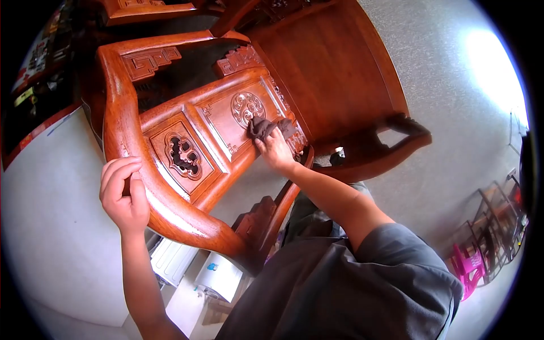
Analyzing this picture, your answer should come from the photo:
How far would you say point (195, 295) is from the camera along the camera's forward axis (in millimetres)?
1828

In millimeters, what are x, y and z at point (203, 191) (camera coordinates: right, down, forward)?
(-133, 37, 363)

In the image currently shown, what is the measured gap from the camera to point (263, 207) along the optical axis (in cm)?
48.5

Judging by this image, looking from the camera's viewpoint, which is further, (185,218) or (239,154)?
(239,154)

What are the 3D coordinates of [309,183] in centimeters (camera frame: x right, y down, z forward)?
(10.7, 2.2, 41.6)

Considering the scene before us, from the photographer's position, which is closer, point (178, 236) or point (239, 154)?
point (178, 236)

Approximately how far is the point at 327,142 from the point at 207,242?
0.651 meters

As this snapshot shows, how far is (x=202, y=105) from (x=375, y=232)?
1.500ft

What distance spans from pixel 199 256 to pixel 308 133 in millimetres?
2094

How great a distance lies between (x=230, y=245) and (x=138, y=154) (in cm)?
26.0

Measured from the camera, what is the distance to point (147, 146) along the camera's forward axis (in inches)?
10.69

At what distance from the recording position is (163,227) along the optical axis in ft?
0.871

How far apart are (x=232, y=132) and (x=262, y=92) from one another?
213mm

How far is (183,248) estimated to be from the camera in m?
1.890

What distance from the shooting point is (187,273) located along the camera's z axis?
190.4 cm

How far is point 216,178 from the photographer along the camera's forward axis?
0.397m

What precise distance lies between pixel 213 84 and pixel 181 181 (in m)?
0.280

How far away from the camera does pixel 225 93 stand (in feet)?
1.492

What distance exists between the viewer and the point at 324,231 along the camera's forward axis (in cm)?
42.0

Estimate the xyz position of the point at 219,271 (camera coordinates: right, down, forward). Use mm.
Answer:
(-503, 1065, 1677)
